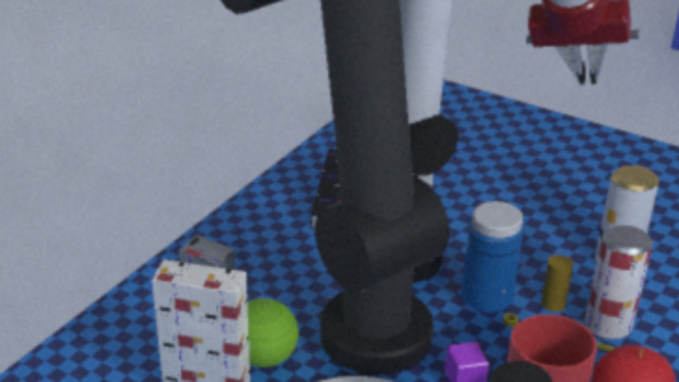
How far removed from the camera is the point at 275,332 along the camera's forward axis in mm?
1285

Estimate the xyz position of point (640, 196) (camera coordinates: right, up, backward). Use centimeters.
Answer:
(35.3, -1.0, -141.9)

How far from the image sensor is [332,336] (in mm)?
1325

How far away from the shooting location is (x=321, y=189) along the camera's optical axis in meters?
1.602

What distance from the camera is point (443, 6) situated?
1.280 m

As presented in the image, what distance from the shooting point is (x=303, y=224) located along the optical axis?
5.152 feet

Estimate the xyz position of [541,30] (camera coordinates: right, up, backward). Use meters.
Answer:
(0.236, 0.189, -1.422)

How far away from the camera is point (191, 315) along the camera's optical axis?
120.9 cm

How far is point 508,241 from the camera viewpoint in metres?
1.358

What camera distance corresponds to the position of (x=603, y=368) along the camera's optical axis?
1256 millimetres

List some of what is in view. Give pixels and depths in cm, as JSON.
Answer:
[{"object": "box", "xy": [202, 330], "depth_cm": 121.8}, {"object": "mug", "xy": [558, 351], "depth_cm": 131.7}, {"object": "block", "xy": [467, 366], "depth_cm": 128.2}, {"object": "cylinder", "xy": [556, 282], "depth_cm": 140.1}]
